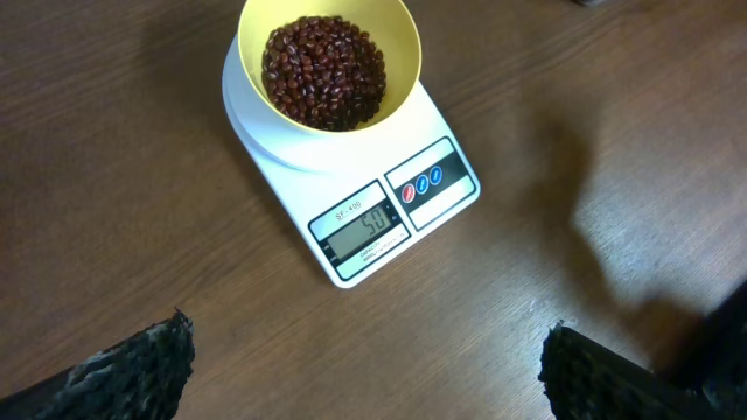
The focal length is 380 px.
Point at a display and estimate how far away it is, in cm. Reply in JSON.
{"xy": [367, 226], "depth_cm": 30.5}
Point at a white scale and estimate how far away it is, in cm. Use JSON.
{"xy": [371, 186], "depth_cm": 30.6}
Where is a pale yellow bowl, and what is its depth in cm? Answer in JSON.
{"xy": [388, 22], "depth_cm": 27.6}
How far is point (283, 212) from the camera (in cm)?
31.1
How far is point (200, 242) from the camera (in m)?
0.295
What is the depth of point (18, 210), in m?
0.271
